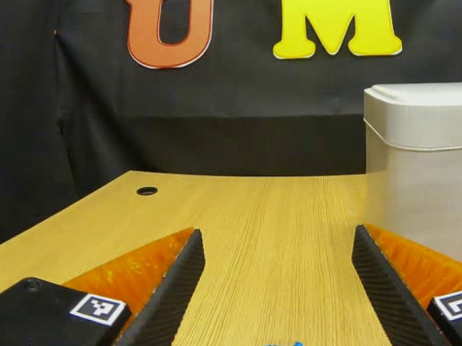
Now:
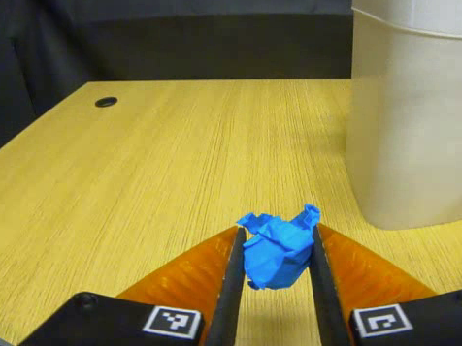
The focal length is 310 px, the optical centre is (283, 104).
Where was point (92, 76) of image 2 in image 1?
[134, 166]
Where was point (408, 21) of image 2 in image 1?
[404, 141]
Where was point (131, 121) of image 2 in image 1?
[169, 211]
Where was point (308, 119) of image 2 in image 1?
[332, 214]
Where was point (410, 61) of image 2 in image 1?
[409, 174]
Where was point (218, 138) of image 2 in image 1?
[250, 232]
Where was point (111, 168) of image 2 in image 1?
hidden
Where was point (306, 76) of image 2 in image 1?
[335, 171]
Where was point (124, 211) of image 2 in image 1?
hidden
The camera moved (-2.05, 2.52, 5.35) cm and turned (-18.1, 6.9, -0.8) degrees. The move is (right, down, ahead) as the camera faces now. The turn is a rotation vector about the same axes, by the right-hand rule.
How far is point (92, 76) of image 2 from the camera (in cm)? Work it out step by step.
Match in image 1: (134, 166)
Lens distortion: too large to triangulate
Depth ≈ 73.4 cm
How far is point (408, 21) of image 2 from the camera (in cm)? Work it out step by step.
Match in image 1: (404, 141)
Lens distortion: too large to triangulate
Depth ≈ 21.9 cm
